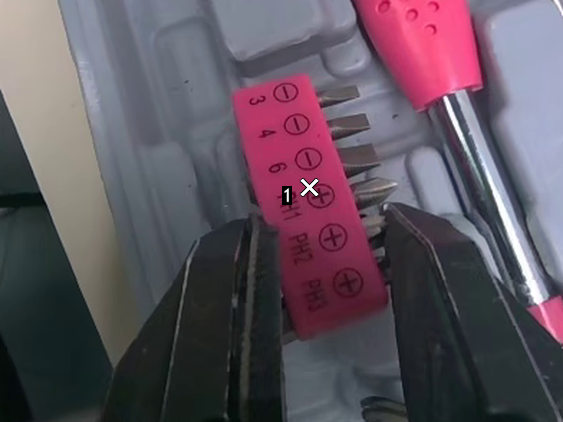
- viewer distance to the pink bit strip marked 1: 9.9 cm
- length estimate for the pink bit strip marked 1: 4.8 cm
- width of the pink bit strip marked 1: 1.6 cm
